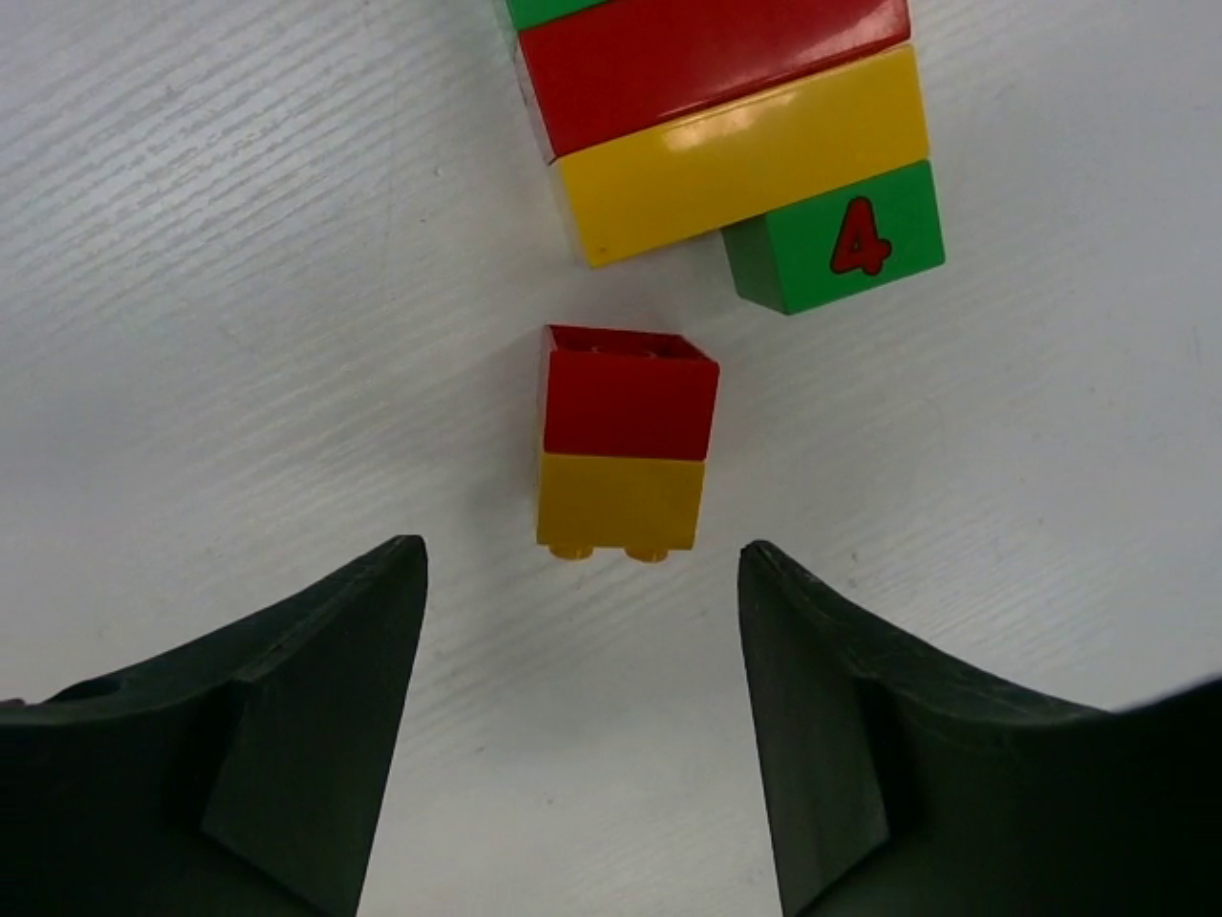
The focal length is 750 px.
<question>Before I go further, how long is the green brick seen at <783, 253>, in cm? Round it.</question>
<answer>4 cm.</answer>
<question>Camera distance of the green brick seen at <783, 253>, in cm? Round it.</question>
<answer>Estimated at 13 cm.</answer>
